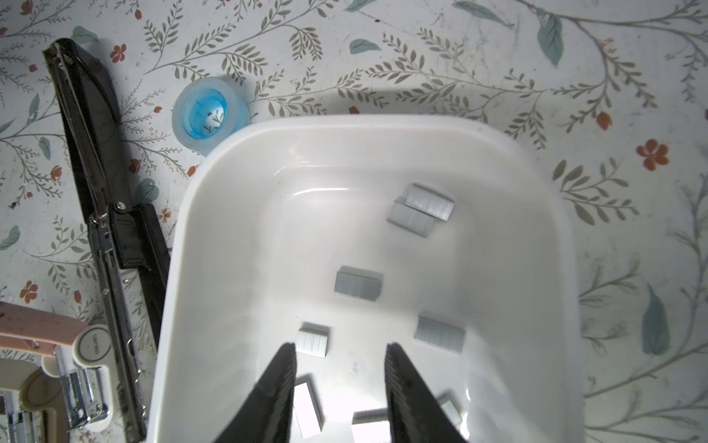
> If the black stapler slid a bit leftward in the camera's view, would the room between it and the gripper become smaller or larger?
Larger.
> If the black stapler were slid straight up to the top edge of the photo, would it still be in the right half?
No.
